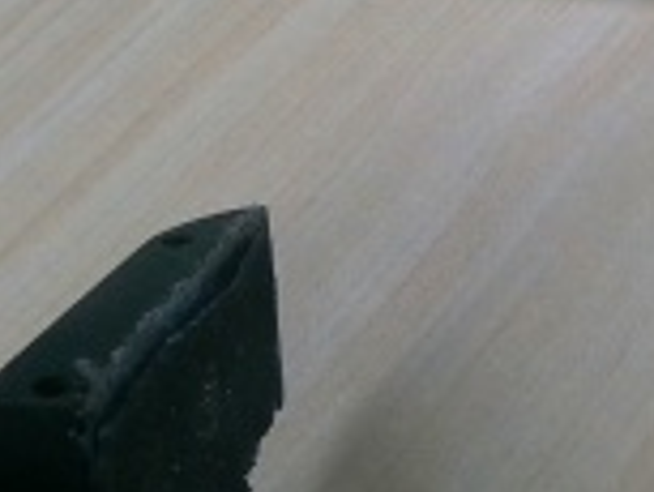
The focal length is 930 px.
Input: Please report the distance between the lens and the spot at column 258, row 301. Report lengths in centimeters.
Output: 9 centimeters
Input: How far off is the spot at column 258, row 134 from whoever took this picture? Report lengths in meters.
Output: 0.14 meters
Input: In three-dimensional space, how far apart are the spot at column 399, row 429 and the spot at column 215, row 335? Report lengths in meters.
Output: 0.04 meters
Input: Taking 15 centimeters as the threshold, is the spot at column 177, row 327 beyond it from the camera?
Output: no
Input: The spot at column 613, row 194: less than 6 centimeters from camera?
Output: no
